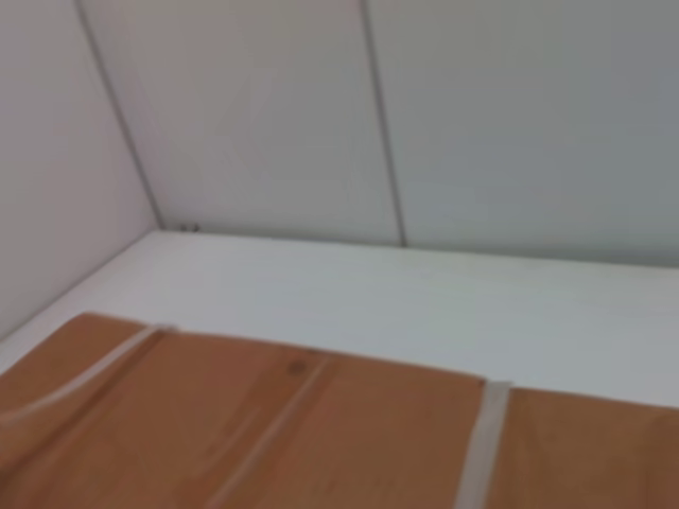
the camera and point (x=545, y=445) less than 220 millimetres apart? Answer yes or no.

No

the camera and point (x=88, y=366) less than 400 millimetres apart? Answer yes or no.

No

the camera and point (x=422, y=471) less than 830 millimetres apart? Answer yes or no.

Yes

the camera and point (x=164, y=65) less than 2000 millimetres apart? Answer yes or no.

Yes

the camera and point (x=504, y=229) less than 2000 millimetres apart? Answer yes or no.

Yes

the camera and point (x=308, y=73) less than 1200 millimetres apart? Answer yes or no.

Yes

